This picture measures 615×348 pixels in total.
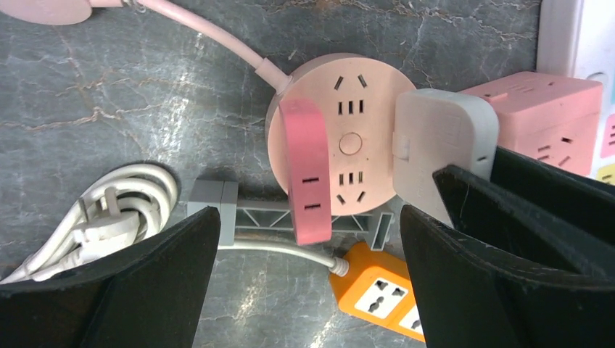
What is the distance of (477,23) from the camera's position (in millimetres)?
202

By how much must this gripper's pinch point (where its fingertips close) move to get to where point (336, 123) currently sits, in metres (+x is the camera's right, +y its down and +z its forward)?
(0.016, -0.048, 0.031)

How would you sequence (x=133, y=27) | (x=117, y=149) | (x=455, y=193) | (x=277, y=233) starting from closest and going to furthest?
(x=455, y=193)
(x=133, y=27)
(x=117, y=149)
(x=277, y=233)

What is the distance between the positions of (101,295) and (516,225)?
132mm

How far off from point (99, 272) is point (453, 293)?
9.6 centimetres

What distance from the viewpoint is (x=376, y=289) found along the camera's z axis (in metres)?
0.242

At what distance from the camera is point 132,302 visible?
3.02 inches

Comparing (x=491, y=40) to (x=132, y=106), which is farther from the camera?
(x=491, y=40)

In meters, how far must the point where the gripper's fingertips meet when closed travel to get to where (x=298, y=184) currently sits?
0.023

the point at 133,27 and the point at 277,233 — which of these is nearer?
the point at 133,27

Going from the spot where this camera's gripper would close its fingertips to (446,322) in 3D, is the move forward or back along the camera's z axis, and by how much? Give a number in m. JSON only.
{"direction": "back", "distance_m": 0.050}

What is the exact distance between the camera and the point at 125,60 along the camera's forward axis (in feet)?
0.579

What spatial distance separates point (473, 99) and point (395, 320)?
0.195 meters

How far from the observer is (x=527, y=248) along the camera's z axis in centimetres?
11.4

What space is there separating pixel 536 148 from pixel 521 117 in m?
0.025

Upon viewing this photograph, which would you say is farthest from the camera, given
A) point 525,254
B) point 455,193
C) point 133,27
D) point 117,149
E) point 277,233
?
point 277,233

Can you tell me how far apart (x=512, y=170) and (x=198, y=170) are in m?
0.182

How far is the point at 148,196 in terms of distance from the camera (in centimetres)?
20.2

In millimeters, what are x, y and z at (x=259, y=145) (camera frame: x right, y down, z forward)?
(-35, -20, 211)

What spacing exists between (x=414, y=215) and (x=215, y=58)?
142 millimetres

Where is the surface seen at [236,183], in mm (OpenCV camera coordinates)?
(-52, 6, 216)

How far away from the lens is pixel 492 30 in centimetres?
20.6

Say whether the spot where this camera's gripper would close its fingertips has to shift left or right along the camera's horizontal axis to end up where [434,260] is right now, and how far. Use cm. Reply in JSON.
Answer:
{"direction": "right", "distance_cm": 4.4}

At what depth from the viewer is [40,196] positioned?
199 millimetres

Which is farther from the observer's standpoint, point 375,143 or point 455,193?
point 375,143

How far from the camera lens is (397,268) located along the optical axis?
0.248 meters

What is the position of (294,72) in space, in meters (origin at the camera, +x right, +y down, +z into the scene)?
(-0.010, -0.061, 0.185)
